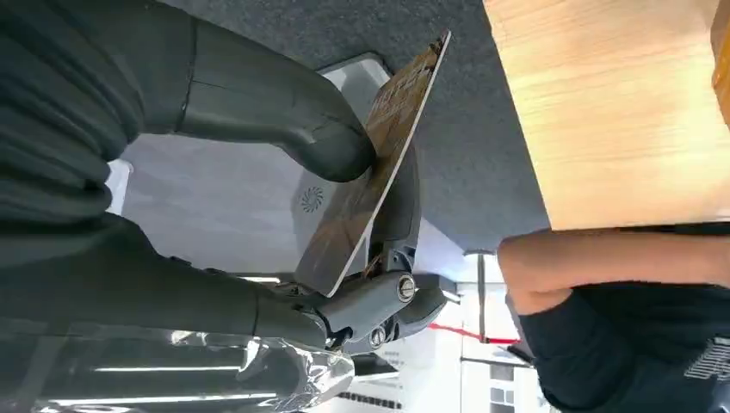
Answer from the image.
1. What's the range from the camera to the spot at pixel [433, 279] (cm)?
510.0
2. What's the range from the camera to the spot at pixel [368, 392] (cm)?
497.7
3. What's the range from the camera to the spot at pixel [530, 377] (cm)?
502.2
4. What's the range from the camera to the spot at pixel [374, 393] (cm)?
494.2
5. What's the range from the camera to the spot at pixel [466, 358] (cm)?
538.9
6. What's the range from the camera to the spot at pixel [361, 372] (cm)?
107.7
